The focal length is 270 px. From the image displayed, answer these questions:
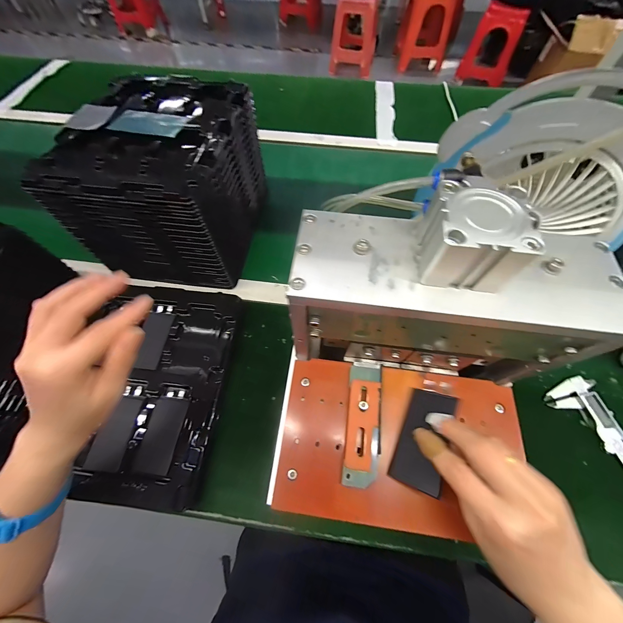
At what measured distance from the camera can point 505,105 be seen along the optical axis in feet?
0.954

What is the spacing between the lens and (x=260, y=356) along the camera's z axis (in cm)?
41.7

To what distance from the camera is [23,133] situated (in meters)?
0.612

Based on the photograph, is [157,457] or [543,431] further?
[543,431]

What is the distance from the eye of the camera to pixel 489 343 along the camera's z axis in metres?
0.213

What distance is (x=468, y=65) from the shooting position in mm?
1972

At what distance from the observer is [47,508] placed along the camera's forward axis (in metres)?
0.244

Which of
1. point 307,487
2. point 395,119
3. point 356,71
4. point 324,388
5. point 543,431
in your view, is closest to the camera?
point 307,487

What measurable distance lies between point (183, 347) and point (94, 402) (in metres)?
0.168

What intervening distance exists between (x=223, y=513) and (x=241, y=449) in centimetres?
7.1

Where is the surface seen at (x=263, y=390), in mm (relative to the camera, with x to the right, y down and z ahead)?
(-71, 117, 398)

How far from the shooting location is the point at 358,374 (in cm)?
28.0

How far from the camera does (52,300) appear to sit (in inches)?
8.19

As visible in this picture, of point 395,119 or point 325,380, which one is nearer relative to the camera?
point 325,380

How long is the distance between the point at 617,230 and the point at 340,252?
36.3 cm

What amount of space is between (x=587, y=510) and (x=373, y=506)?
12.18 inches

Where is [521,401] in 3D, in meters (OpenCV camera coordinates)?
(0.305, 0.132, 0.390)

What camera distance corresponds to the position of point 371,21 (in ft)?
6.248

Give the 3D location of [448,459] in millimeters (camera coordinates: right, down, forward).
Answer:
(107, 115, 209)

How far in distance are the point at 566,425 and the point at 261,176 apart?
2.077 feet

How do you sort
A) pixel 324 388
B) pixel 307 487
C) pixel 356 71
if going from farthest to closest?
pixel 356 71, pixel 324 388, pixel 307 487

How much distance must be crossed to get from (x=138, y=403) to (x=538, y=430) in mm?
542

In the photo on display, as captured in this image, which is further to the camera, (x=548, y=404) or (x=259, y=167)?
(x=259, y=167)
